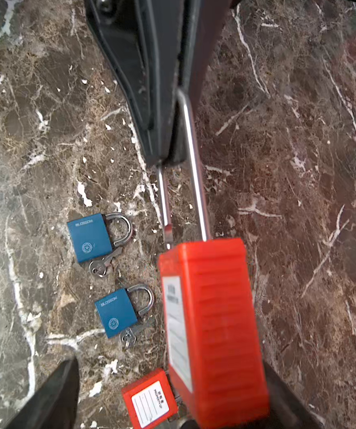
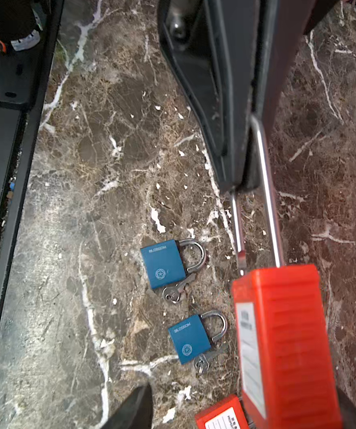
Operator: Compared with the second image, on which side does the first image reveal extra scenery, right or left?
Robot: right
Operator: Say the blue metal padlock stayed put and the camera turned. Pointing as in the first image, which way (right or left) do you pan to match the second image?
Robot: left
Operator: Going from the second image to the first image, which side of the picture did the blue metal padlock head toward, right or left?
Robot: left
